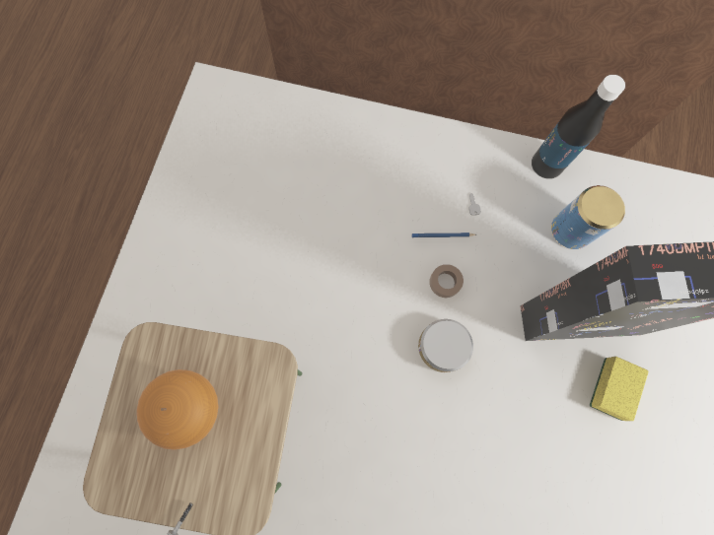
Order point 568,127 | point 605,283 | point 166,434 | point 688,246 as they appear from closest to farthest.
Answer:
point 166,434
point 688,246
point 605,283
point 568,127

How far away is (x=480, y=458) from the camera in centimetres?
75.8

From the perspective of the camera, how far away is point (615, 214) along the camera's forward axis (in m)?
0.758

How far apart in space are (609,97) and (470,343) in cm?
40.8

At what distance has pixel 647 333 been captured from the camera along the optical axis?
2.609 feet

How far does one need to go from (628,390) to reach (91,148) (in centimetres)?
169.8

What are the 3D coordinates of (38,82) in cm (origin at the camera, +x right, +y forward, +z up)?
(-113.0, 169.3, 65.7)

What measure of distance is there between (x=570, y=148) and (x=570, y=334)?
30.0 cm

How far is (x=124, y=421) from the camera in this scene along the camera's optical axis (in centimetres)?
54.3

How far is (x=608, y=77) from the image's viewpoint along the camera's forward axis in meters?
0.683

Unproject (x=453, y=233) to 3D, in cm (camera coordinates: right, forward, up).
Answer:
(17.0, 85.5, 6.0)

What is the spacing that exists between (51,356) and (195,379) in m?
1.208

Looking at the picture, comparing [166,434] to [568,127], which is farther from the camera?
[568,127]

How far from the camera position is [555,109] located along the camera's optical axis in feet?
4.442

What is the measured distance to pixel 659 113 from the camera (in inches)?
50.12

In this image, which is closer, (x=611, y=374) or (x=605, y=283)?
(x=605, y=283)

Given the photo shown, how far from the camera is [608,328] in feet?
2.309

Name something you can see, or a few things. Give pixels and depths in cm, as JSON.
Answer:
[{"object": "can", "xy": [588, 217], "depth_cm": 75.6}, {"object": "pen", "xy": [443, 234], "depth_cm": 85.2}, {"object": "sponge", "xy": [619, 388], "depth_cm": 75.9}]
